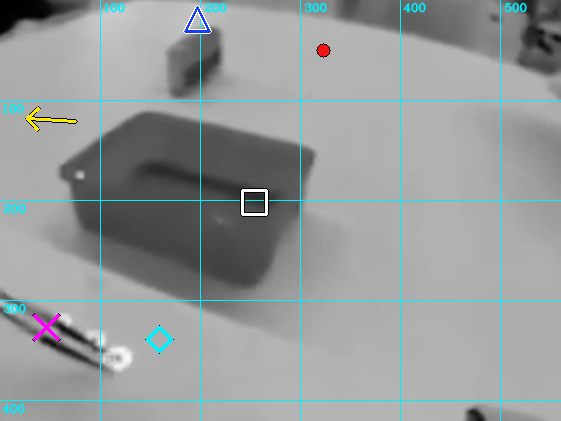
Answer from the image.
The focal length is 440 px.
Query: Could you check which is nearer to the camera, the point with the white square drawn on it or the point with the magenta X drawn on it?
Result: That would be the point with the magenta X drawn on it.
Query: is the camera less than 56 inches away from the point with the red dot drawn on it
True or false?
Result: True.
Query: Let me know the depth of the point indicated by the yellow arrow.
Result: Approximately 18.7 inches.
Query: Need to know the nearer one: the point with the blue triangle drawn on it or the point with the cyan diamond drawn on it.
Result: The point with the cyan diamond drawn on it is closest.
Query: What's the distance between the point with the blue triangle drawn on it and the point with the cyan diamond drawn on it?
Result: ~33.7 inches
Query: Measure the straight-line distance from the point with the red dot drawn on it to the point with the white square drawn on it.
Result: 20.2 inches
